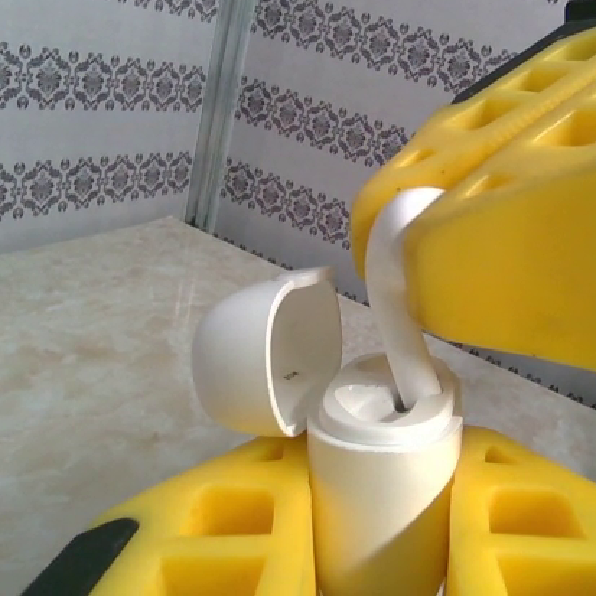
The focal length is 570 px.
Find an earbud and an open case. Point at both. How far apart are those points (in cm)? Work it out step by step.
Earbud: pixel (399, 293), depth ≈ 7.9 cm
Open case: pixel (375, 488), depth ≈ 6.9 cm
Offset in the image plane ≈ 2.3 cm
Depth offset = 7.9 - 6.9 = 1.0 cm
Straight-line distance = sqrt(offset in the image plane^2 + depth offset^2) = sqrt(2.3^2 + 1.0^2) = 2.5 cm
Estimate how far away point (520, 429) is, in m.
0.608
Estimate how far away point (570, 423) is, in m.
0.649
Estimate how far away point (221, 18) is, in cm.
84.9
